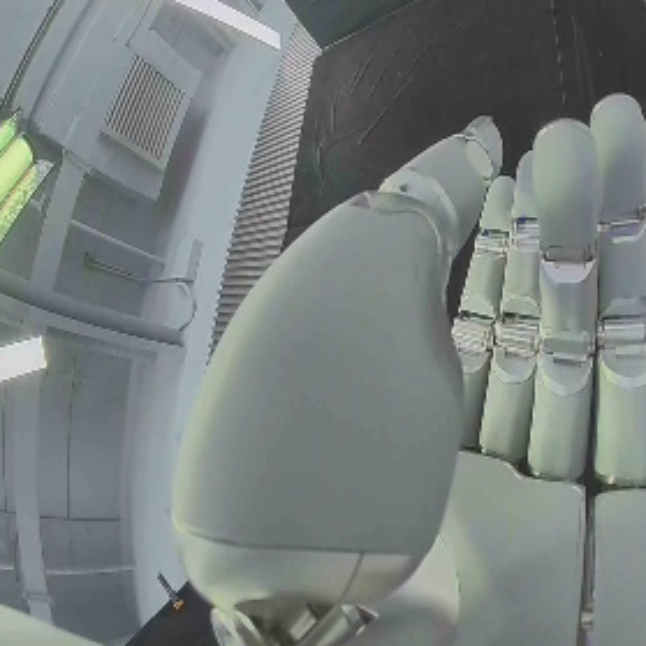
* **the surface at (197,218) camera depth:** 1834 millimeters.
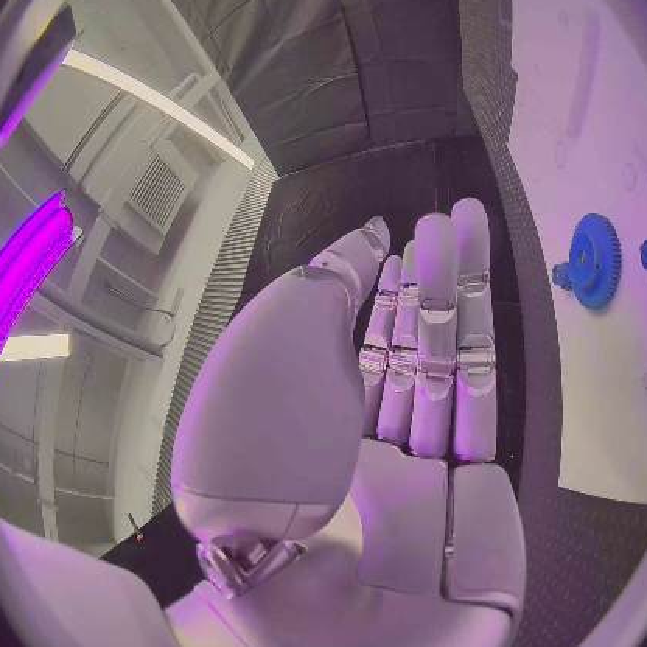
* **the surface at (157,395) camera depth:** 1271 millimeters.
